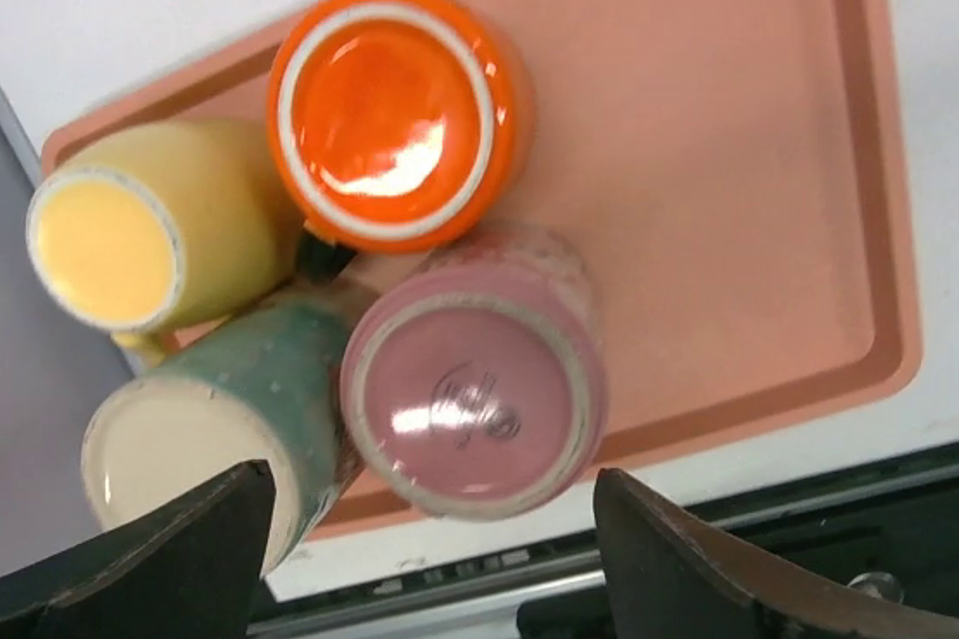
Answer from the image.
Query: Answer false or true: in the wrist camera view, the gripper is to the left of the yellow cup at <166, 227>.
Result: False.
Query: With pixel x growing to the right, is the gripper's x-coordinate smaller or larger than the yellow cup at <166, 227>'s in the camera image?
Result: Larger.
